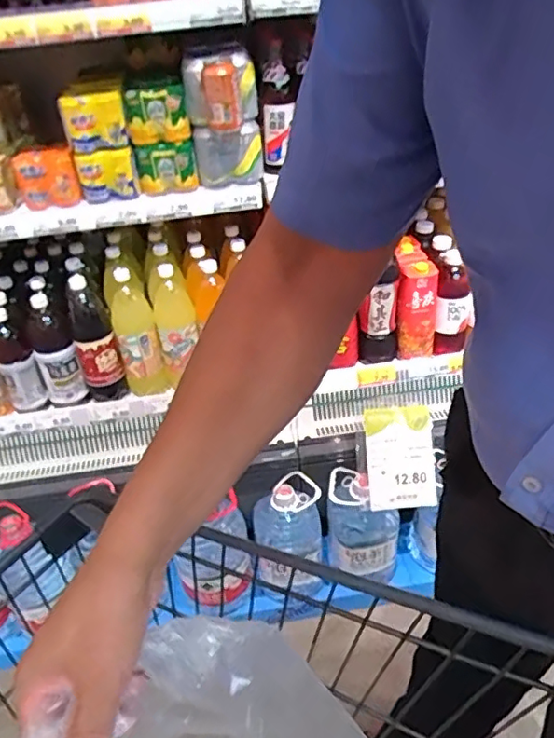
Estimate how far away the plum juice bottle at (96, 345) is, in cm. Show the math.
Endpoints: (75, 273), (111, 400)
Actual span ≈ 28.1 cm
Apparent span = sqrt((111 - 75)^2 + (400 - 273)^2) = 132 px
Focal length ≈ 570 px
Distance from the camera = focal length * actual span / apparent span = 570 * 28.1 / 132 = 121.3 cm
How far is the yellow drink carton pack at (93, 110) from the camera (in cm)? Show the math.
Endpoints: (88, 79), (96, 151)
Actual span ≈ 13.8 cm
Apparent span = sqrt((96 - 88)^2 + (151 - 79)^2) = 72 px
Distance from the camera = focal length * actual span / apparent span = 570 * 13.8 / 72 = 109.2 cm
